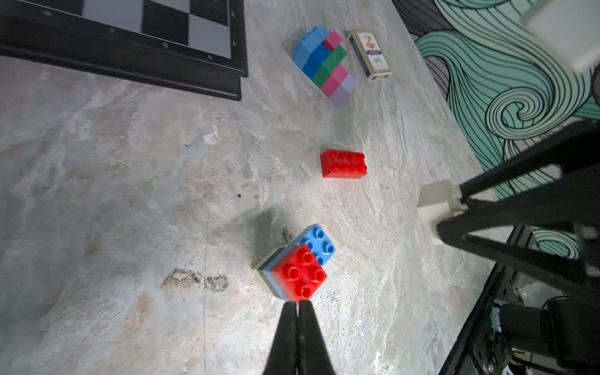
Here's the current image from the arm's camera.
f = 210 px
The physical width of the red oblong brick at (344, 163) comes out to 35 mm.
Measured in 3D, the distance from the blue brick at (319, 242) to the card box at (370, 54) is 363 mm.
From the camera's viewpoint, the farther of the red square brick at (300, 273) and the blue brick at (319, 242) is the blue brick.
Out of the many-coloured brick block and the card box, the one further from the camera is the card box.
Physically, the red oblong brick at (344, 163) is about 65 mm in length.
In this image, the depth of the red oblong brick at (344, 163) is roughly 284 mm.
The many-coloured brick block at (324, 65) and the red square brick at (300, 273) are 278 mm apart.
